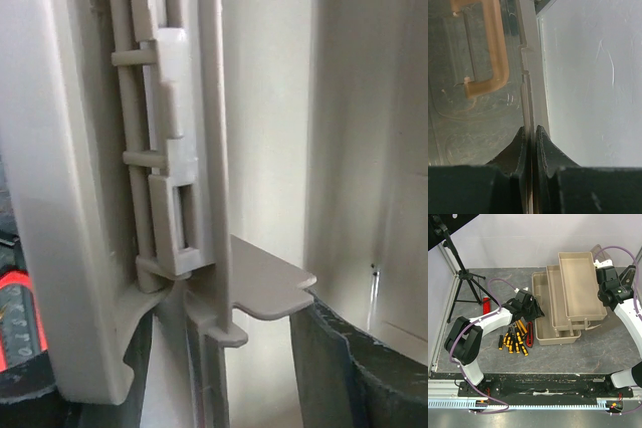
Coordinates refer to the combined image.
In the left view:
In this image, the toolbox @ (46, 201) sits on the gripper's left.
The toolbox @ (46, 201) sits 6 cm from the camera.
